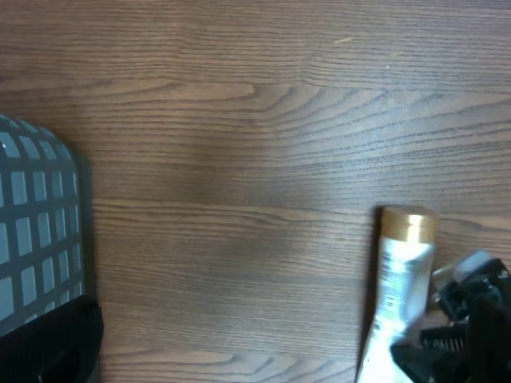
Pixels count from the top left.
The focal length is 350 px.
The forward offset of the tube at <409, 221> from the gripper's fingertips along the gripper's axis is 19.7 cm.
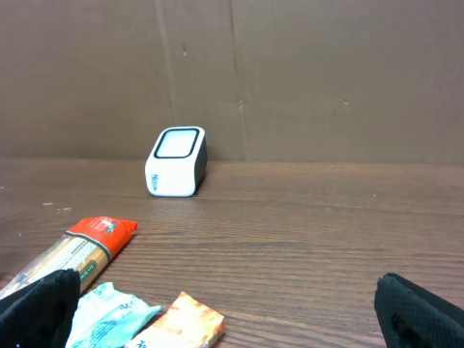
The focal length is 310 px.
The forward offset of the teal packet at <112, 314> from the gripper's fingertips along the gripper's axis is 13.7 cm.
